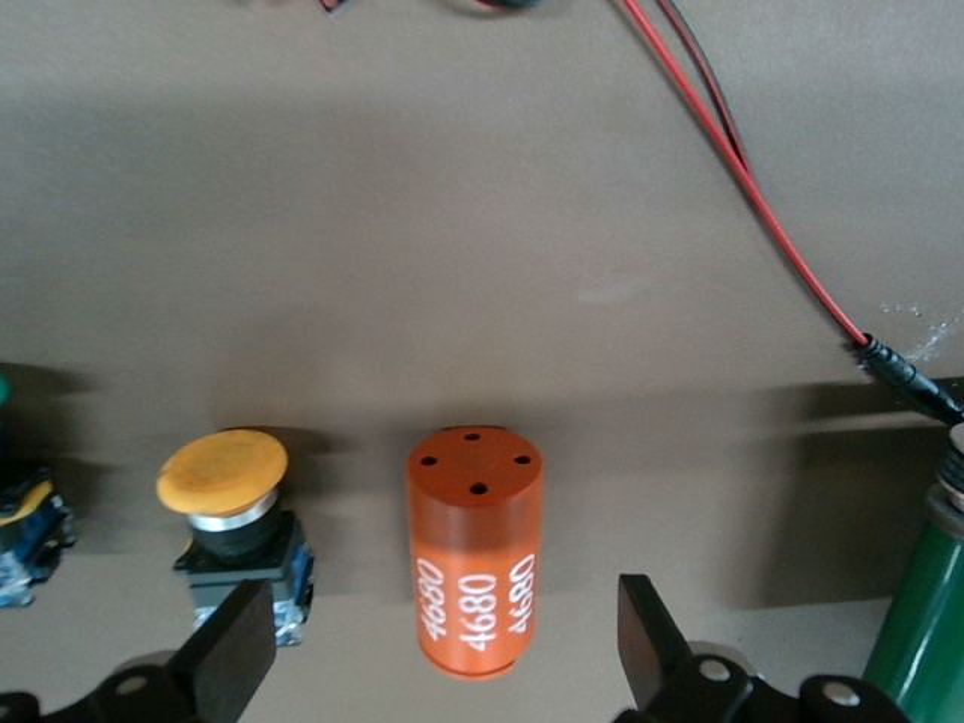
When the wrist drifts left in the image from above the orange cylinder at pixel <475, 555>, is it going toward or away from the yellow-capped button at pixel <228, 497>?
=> toward
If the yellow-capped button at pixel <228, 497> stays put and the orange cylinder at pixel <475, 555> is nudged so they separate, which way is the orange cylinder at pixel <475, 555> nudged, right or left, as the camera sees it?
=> right
